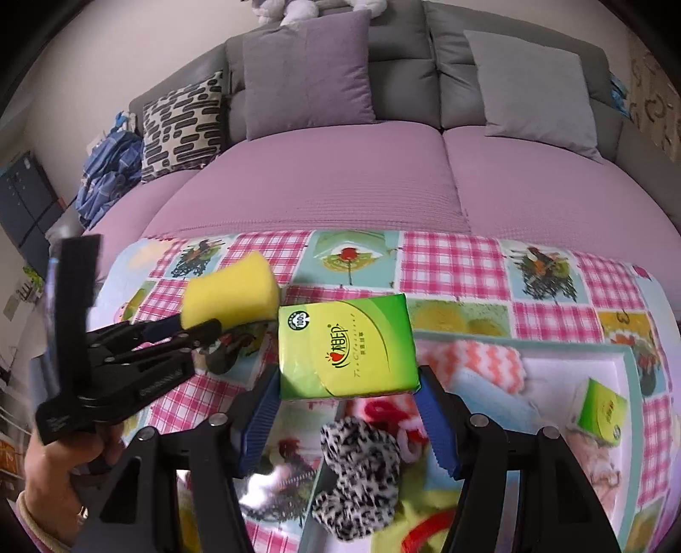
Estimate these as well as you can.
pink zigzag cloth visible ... yes
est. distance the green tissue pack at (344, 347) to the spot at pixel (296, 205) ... 364 millimetres
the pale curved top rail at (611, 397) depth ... not in view
